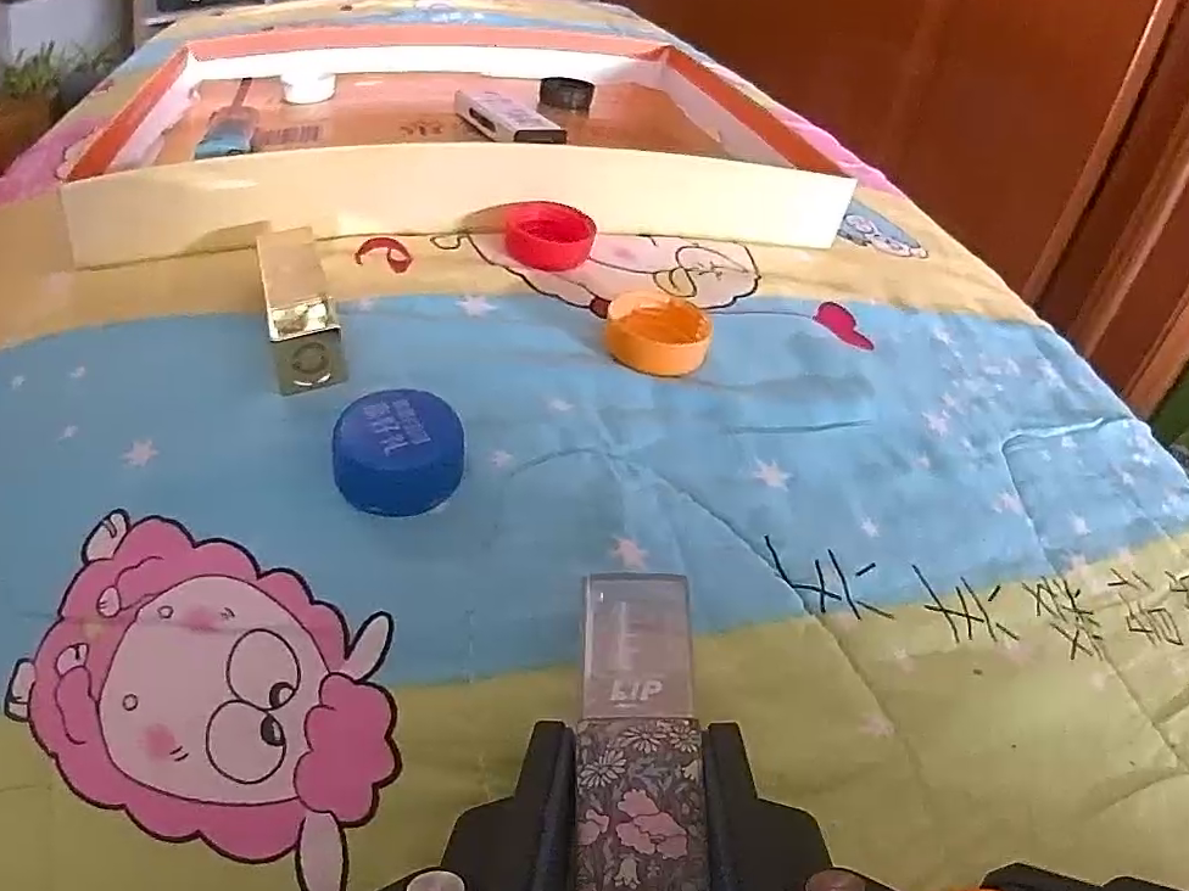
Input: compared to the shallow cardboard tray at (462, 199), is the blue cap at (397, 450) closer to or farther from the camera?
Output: Closer.
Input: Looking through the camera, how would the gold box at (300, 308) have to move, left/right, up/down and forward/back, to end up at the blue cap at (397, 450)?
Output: Right 36 millimetres, down 41 millimetres and back 20 millimetres.
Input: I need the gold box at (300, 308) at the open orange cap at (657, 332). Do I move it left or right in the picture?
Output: Right.
